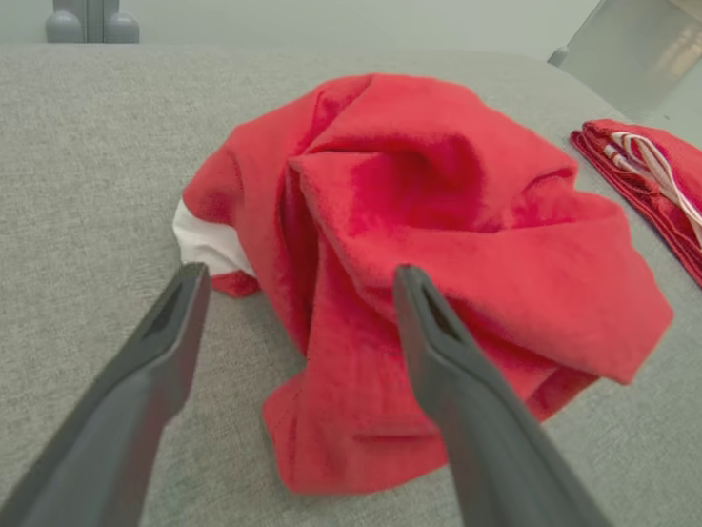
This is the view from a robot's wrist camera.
**Question:** Given 10 cm, is the point at <535, 459> nearer the camera than that? (yes/no)
**Answer:** Yes.

**Question:** The point at <576, 415> vs the point at <82, 420>: how much deeper into the scene is the first? In cm, please.
**Answer:** Close to 17.7 cm.

**Question:** What's the camera's distance to the point at <440, 495>? In cm, please.
**Answer:** Looks like 18.6 cm.

**Question:** Could you estimate how far the point at <581, 101> is from the camera? In cm, please.
**Answer:** Depth: 54.1 cm.

**Question:** How much extra distance from the camera does the point at <156, 66> have compared with the point at <140, 246>? In cm, please.
**Answer:** by 9.8 cm

